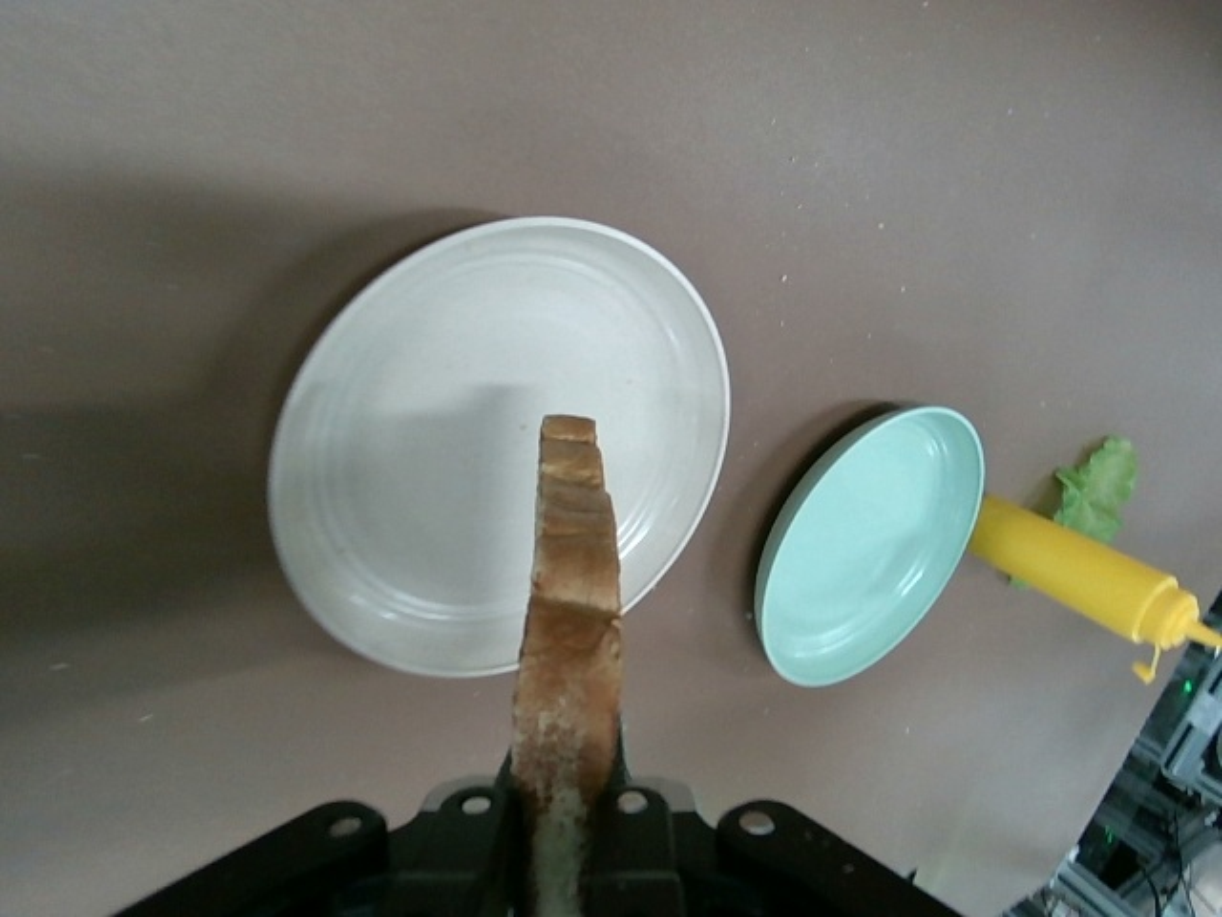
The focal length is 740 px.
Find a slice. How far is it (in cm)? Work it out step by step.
Position in the image: (571, 614)
Edge pixels: (520, 663), (621, 669)
Size in the image = sqrt((621 - 520)**2 + (669 - 663)**2) = 101 px
Actual size ~ 1.7 cm
Depth = focal length * actual size / size in the image = 740 * 1.7 / 101 = 12.5 cm
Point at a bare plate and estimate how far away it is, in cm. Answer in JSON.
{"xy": [442, 442], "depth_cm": 29.8}
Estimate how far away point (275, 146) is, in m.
0.232
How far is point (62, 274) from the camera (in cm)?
21.6
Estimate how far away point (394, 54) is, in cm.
23.9
